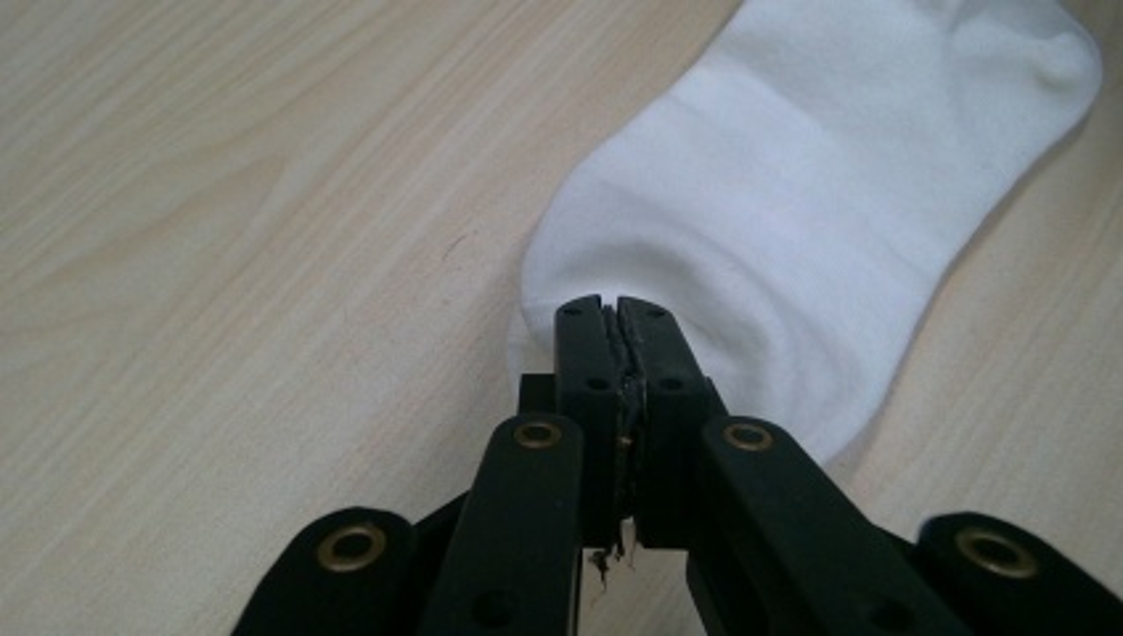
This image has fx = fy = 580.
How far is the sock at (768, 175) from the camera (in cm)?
13.4
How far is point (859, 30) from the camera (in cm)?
14.0
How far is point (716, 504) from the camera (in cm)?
6.5
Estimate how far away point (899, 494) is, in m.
0.13
